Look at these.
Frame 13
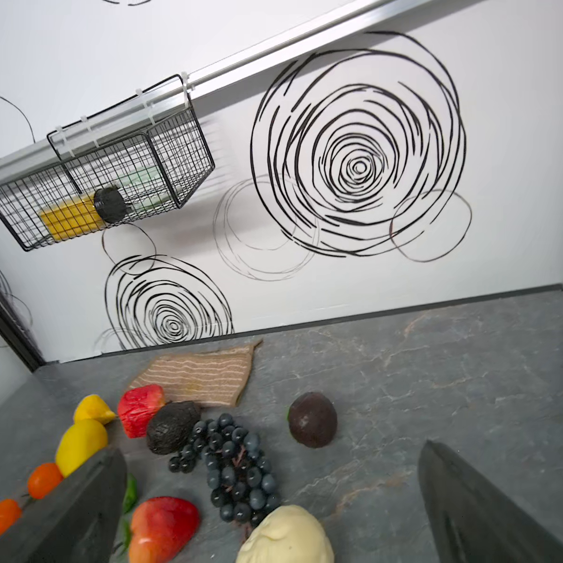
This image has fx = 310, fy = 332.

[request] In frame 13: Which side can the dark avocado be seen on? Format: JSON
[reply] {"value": "left"}
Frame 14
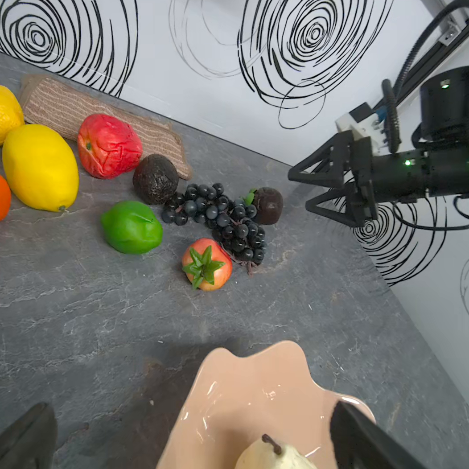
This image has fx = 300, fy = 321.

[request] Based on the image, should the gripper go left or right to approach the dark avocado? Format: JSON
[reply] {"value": "left"}
